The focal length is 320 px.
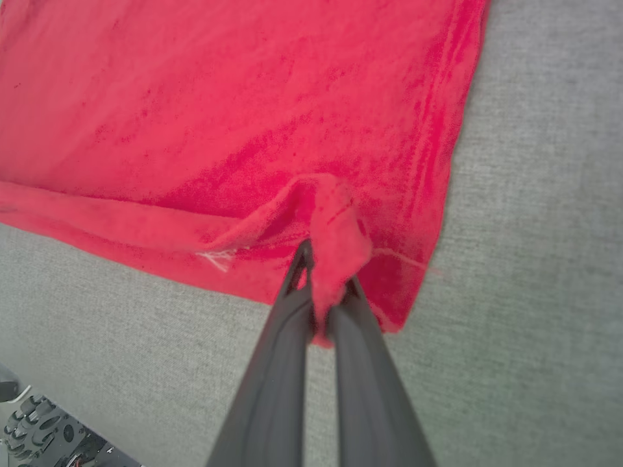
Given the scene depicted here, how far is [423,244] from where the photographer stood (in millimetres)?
125

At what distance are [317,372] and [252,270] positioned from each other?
0.05 meters

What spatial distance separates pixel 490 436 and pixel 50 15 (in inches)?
16.19

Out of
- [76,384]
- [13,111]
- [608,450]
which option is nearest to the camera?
[608,450]

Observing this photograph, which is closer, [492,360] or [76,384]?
[492,360]

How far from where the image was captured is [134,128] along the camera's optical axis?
0.20 meters

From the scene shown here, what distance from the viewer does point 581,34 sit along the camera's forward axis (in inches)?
4.53

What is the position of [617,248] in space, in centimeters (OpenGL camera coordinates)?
(10.4, -0.5, -10.3)

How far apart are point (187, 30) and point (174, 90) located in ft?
0.13

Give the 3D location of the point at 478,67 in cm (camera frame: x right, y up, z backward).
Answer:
(6.8, 6.8, -12.6)

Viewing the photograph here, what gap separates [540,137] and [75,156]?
26.6 cm

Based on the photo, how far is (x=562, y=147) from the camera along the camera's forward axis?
11.2 centimetres

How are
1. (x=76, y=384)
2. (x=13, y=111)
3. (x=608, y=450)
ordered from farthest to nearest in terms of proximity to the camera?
1. (x=13, y=111)
2. (x=76, y=384)
3. (x=608, y=450)

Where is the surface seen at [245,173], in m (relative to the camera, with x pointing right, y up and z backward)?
(-0.033, 0.030, -0.161)

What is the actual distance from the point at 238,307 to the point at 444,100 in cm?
13.0

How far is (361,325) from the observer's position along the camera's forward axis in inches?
2.83

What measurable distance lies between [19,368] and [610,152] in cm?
37.6

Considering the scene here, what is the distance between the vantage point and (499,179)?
11.8 cm

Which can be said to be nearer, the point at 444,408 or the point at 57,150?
the point at 444,408

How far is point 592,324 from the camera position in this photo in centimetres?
10.4

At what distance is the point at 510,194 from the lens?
0.382ft

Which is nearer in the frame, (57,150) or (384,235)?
(384,235)

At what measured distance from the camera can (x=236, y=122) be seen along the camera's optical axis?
16.7 centimetres
